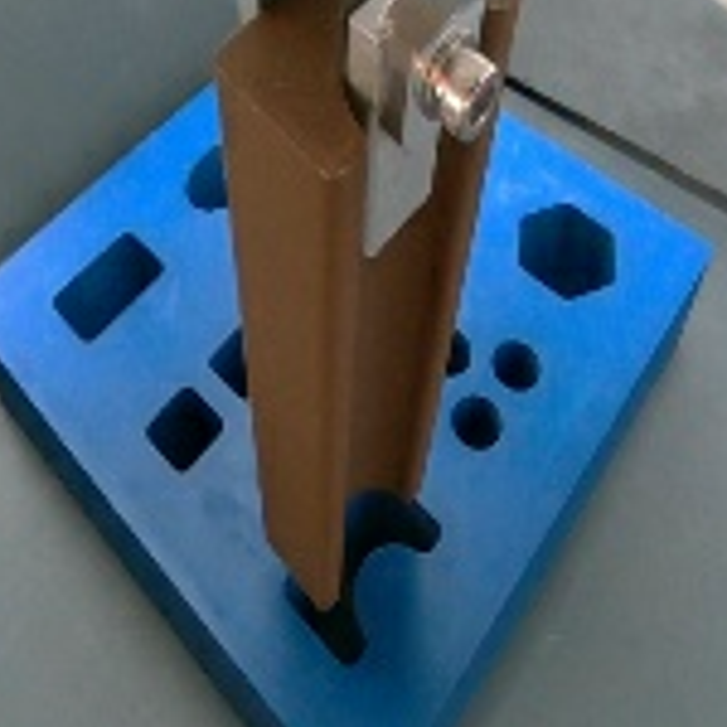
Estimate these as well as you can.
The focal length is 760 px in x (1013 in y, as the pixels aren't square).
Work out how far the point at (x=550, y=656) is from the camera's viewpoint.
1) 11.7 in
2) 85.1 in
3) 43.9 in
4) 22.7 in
1) 11.7 in
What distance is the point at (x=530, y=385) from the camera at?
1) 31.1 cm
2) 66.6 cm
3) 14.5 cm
1) 31.1 cm
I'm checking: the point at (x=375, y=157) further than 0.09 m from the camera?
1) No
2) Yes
2) Yes
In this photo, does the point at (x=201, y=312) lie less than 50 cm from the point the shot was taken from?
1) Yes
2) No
1) Yes
